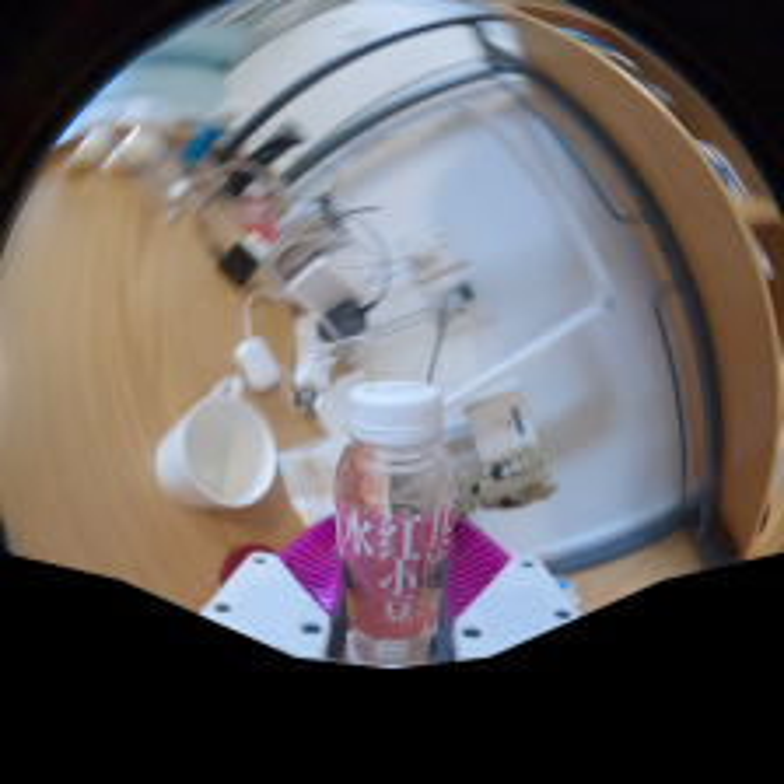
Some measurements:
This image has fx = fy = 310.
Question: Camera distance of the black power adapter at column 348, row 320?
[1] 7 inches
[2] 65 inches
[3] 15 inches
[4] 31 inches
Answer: 3

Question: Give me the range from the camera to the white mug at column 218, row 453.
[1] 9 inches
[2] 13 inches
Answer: 1

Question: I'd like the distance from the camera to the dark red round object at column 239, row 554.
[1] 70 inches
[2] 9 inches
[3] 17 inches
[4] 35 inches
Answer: 2

